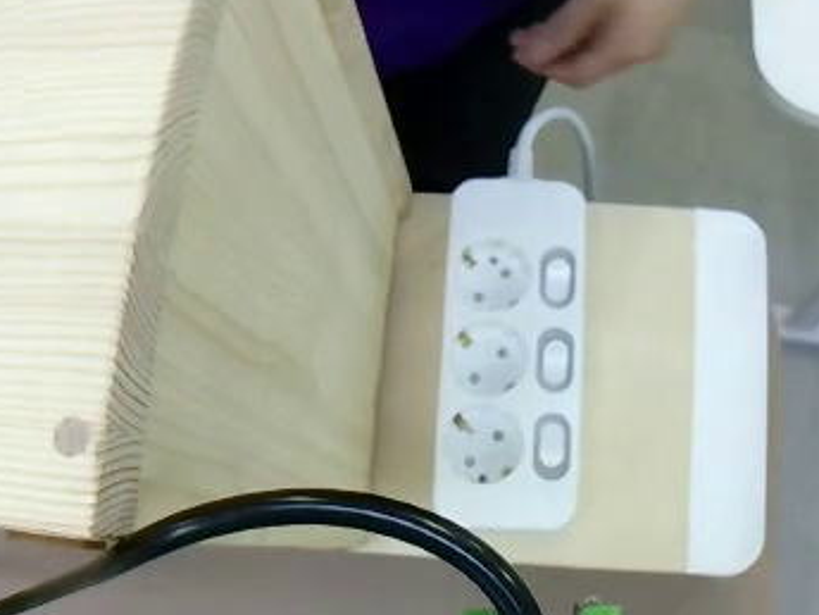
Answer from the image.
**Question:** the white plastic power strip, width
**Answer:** 6.7cm.

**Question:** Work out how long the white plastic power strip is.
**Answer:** 17.6cm.

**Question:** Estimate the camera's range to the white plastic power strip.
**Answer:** 42.2cm.

